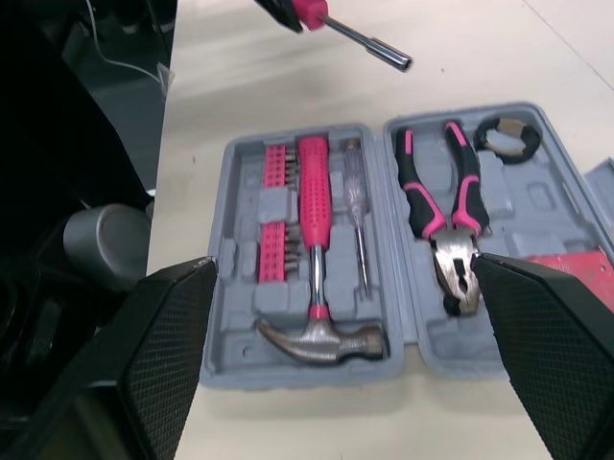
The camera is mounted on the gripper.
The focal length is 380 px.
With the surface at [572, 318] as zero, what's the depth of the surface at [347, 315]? 16.7 cm
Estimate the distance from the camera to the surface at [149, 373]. 6.3 cm
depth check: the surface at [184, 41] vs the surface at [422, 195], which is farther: The surface at [184, 41]
